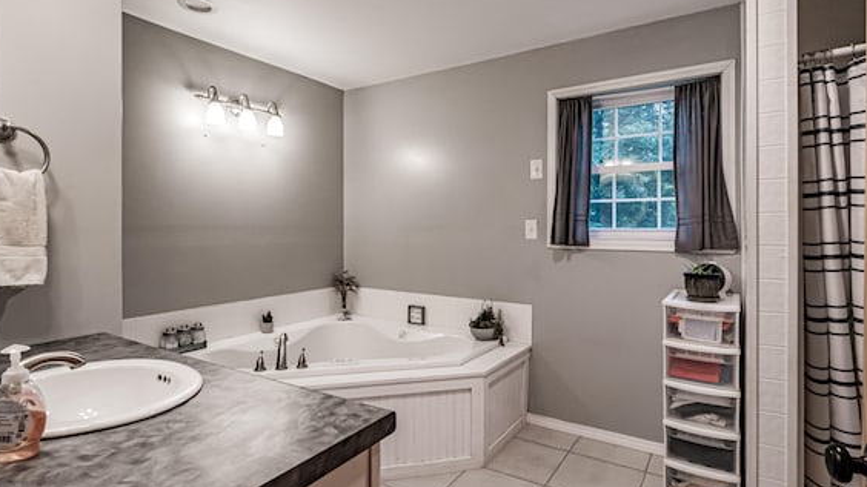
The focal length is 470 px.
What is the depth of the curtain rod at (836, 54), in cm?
149.3
